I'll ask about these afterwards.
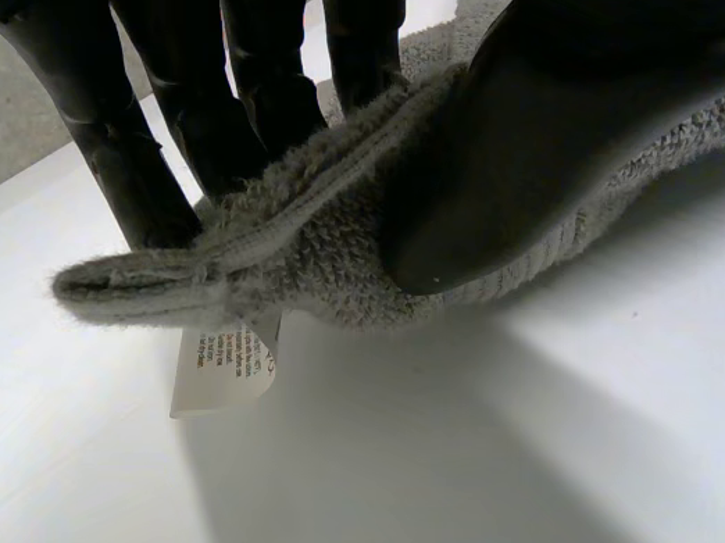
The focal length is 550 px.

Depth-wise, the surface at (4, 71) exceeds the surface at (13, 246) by 12.3 cm.
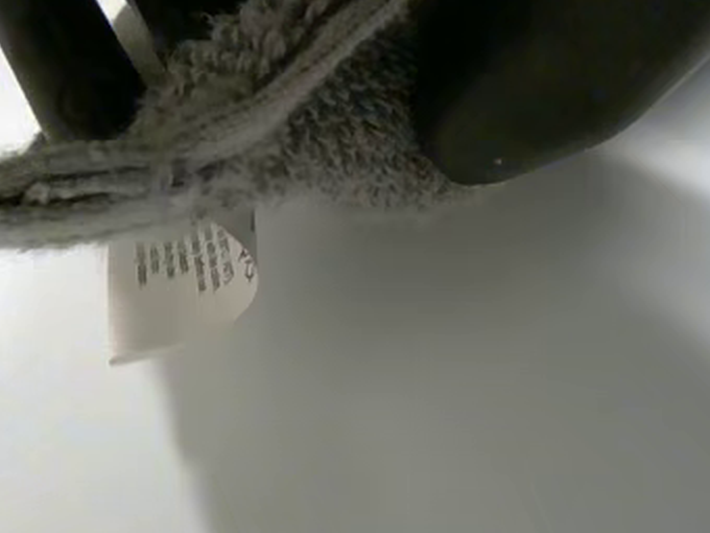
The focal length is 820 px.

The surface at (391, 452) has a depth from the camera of 18.5 cm.
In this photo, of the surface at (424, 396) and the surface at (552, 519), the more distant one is the surface at (424, 396).
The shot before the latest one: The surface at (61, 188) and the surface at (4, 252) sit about 9.3 cm from each other.
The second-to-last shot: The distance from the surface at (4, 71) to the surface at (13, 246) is 24.3 cm.
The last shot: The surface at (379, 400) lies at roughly 19.3 cm from the camera.
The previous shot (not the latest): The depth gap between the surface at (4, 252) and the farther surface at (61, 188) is 6.7 cm.
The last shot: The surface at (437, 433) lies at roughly 18.2 cm from the camera.
